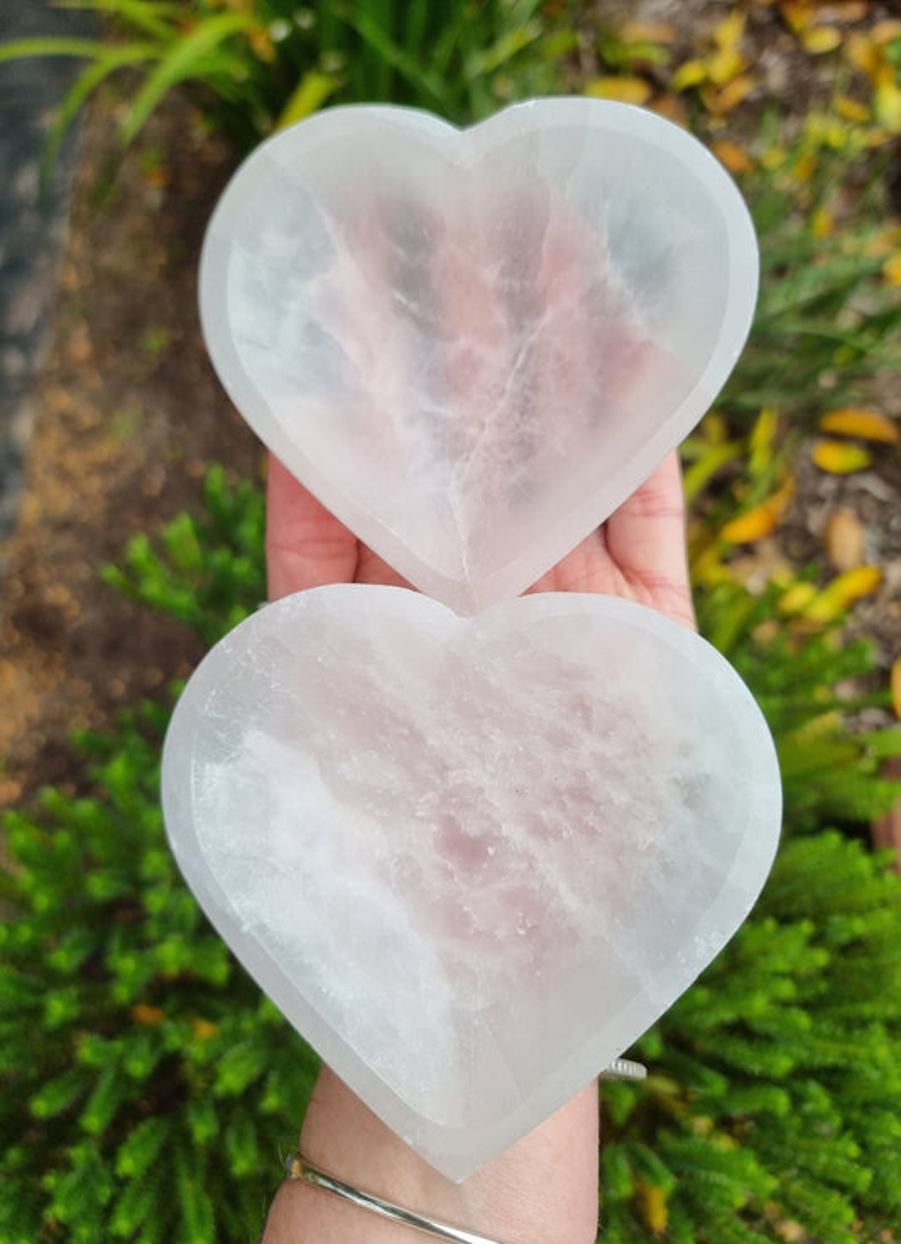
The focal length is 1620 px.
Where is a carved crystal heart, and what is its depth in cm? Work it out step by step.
Position in the image: (469, 839)
Edge pixels: (164, 798), (763, 879)
Apparent size = sqrt((763 - 164)^2 + (879 - 798)^2) = 604 px
Actual size: about 12.0 cm
Depth = focal length * actual size / apparent size = 1620 * 12.0 / 604 = 32.2 cm
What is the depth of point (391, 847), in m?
0.33
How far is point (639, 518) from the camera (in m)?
0.37
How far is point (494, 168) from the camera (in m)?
0.34
